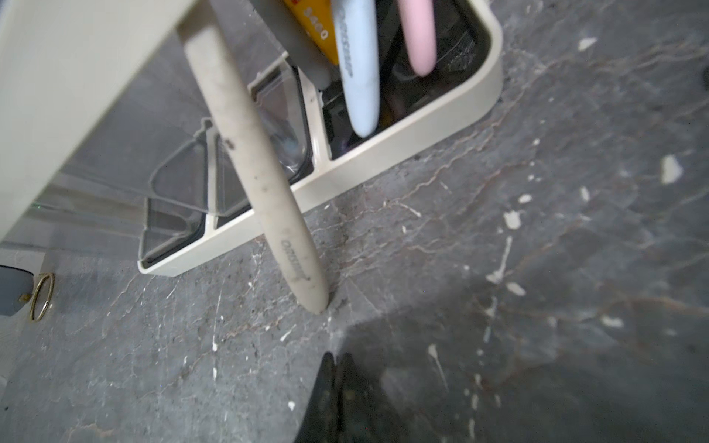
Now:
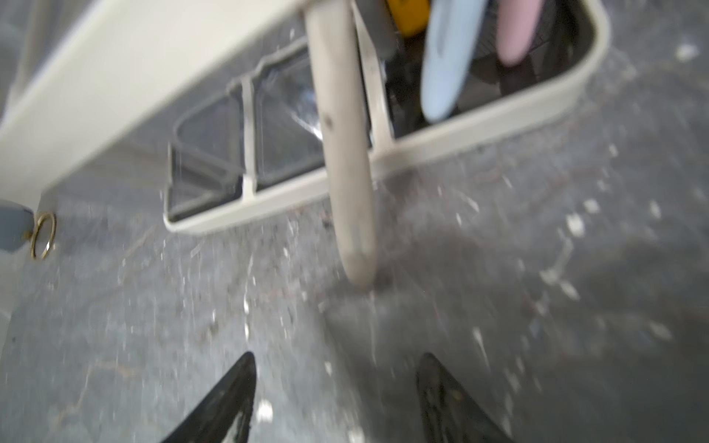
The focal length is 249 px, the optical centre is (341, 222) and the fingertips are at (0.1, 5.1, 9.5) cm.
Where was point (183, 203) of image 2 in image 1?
[156, 247]
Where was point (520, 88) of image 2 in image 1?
[439, 95]
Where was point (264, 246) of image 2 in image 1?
[231, 280]
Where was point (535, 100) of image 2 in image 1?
[450, 103]
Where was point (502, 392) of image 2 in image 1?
[465, 416]
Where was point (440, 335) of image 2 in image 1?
[396, 354]
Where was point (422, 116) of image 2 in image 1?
[354, 133]
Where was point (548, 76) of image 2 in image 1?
[460, 81]
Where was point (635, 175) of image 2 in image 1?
[561, 164]
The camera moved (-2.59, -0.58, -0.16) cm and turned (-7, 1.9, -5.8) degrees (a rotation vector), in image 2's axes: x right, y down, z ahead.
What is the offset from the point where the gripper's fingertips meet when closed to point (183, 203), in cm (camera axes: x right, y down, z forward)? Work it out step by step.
Match in image 1: (156, 247)
Lens distortion: small
Without the rotation = (156, 247) rotated by (7, -1.9, 5.8) degrees = (143, 197)
Disparity in x = 143 - 183 = -40 px
Pixels from centre = 143 - 341 = -198 px
Depth = (focal length * move right - pixels from centre * move ahead) / disparity = (249 * (-2.59) - (-198) * (-0.16)) / (-40) = (-644.91 - 31.68) / (-40) = -676.59 / (-40) = 16.9 cm
Right of the camera = (x - centre x) * depth / focal length = (183 - 341) * 16.9 / 249 = -10.7 cm
Down from the camera = (y - centre y) * depth / focal length = (203 - 222) * 16.9 / 249 = -1.3 cm
Offset = (right, down, depth) - fingertips = (-10.7, -1.3, 16.9) - (0.1, 5.1, 9.5) = (-10.8, -6.4, 7.4) cm
Between the fingers? no
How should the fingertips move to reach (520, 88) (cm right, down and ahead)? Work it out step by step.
Match in image 1: (439, 95)
Lens distortion: small
Without the rotation = (439, 95) rotated by (7, -1.9, 5.8) degrees = (451, 67)
Disparity in x = 451 - 520 = -69 px
Pixels from centre = 451 - 341 = 110 px
Depth = (focal length * move right - pixels from centre * move ahead) / disparity = (249 * (-2.59) - 110 * (-0.16)) / (-69) = (-644.91 - (-17.6)) / (-69) = -627.31 / (-69) = 9.1 cm
Right of the camera: about 6.6 cm
Down from the camera: about -4.6 cm
Offset = (right, down, depth) - fingertips = (6.6, -4.6, 9.1) - (0.1, 5.1, 9.5) = (6.5, -9.7, -0.4) cm
Between the fingers? no
